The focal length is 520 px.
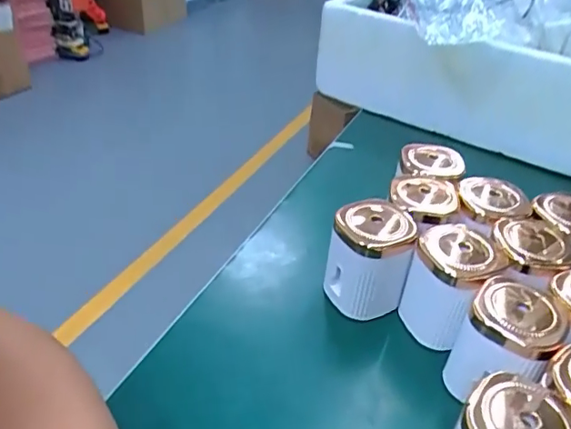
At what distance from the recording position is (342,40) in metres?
0.780

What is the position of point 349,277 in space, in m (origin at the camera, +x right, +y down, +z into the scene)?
(0.048, 0.047, 0.390)

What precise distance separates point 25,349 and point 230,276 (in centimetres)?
17.4

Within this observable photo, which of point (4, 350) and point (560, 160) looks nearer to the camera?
point (4, 350)

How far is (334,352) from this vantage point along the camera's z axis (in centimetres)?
46.3

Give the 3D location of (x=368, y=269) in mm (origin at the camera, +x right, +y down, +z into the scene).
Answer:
(62, 41, 385)

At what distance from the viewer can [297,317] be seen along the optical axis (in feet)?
1.525

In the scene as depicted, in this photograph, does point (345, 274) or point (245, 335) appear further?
point (245, 335)

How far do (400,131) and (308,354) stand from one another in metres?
0.376

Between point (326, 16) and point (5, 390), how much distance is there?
0.605m

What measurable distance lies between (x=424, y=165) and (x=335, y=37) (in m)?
0.365

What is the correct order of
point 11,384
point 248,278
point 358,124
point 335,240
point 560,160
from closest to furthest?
point 11,384 → point 335,240 → point 248,278 → point 560,160 → point 358,124

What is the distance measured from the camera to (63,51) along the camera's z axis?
2.518 m

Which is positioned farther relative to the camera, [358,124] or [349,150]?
[358,124]

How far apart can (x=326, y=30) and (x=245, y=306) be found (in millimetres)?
456

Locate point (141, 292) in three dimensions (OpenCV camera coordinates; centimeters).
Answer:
(-41.1, 22.2, 148.3)

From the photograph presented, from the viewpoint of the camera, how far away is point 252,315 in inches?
17.24

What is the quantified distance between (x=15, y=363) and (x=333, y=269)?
0.218 m

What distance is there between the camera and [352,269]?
1.272 feet

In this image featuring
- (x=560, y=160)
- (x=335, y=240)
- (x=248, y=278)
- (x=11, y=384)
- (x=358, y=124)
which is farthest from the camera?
(x=358, y=124)

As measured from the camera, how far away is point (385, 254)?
1.219 feet

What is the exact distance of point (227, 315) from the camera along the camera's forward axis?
424mm

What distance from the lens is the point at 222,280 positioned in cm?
41.6
